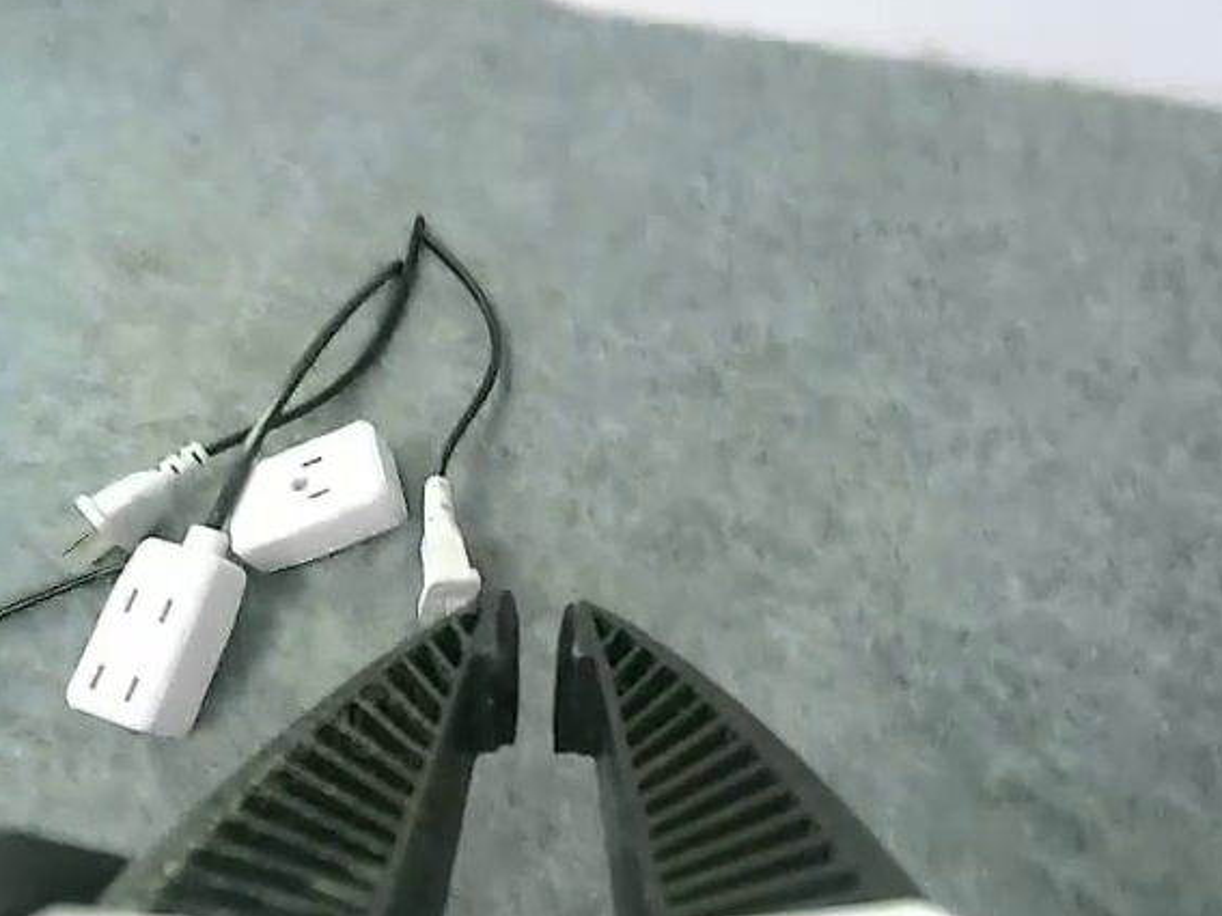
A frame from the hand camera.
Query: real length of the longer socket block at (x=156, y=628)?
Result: About 5.8 cm.
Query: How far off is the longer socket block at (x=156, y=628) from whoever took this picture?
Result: About 26.2 cm.
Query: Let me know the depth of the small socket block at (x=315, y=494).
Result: About 28.6 cm.
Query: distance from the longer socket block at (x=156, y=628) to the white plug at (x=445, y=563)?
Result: About 7.8 cm.
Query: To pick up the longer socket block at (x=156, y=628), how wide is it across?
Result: About 3.3 cm.
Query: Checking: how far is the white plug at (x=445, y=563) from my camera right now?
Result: About 26.9 cm.
